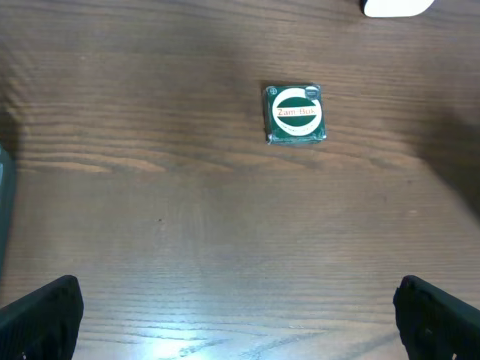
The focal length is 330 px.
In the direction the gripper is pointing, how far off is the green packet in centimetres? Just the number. 28.6
